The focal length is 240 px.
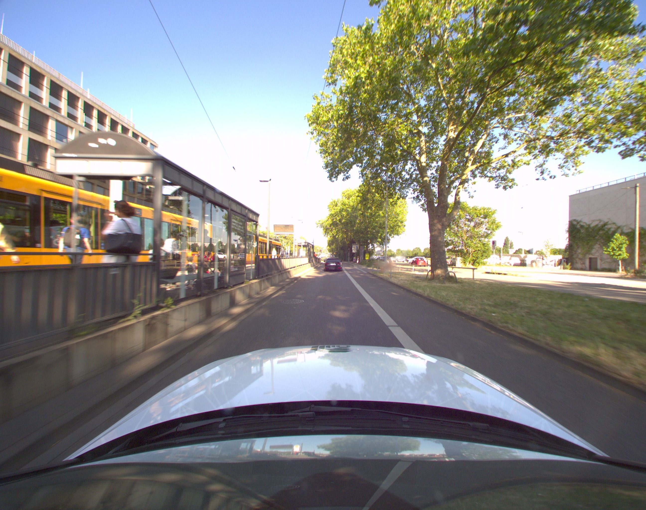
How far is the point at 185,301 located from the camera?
4.75 metres

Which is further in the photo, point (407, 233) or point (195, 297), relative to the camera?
point (407, 233)

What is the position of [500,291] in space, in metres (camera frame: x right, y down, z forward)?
(6.50, 1.42, 9.12)

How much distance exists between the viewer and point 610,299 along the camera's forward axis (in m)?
7.73

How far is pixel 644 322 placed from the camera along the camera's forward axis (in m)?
4.77

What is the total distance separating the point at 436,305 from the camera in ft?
23.9

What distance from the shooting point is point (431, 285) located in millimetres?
11021

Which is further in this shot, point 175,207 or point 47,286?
point 175,207

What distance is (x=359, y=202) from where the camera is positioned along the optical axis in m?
20.2

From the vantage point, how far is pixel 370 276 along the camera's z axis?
709 inches

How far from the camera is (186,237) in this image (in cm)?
489

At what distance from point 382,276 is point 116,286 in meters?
14.4

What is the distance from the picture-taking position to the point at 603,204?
1645 inches

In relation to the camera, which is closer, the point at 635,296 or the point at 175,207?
the point at 175,207

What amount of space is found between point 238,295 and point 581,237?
63244 millimetres

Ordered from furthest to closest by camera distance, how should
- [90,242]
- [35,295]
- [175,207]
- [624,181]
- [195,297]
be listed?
[624,181] → [175,207] → [90,242] → [195,297] → [35,295]

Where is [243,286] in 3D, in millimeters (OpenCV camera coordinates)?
(-2666, 1045, 7645)

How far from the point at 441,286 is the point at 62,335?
37.7ft

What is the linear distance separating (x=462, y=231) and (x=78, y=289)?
38.6 m

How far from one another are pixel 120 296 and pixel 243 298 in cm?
437

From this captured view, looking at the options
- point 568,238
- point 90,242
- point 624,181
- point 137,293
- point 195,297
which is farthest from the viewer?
point 568,238

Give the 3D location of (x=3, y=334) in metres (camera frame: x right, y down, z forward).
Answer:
(-2.88, 0.71, 2.15)

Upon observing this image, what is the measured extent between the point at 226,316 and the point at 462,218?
34.4 metres
